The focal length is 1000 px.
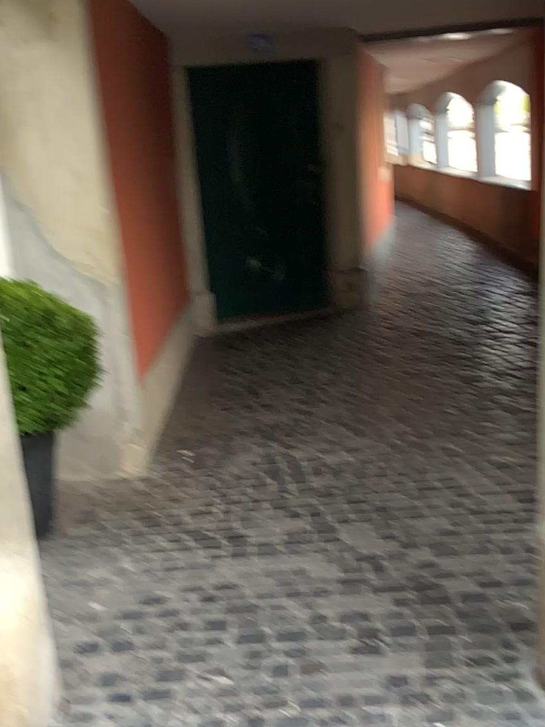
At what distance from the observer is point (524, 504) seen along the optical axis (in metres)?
3.82

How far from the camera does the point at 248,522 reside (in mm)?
3823

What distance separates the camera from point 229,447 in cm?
473

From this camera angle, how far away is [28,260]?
4238 millimetres

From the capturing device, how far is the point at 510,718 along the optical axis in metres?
2.44

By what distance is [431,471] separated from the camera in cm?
424

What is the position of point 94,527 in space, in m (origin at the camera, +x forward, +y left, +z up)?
(3.86, 0.70, -0.64)

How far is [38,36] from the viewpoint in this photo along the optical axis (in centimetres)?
409

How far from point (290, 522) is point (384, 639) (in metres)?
0.98

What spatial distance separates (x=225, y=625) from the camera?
302 centimetres

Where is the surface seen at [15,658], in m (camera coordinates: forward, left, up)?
(2.45, 0.65, -0.74)

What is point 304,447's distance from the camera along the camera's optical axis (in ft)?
15.2

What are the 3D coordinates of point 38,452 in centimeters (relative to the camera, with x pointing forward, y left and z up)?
(364, 86, -33)

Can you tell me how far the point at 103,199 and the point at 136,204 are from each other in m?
0.55
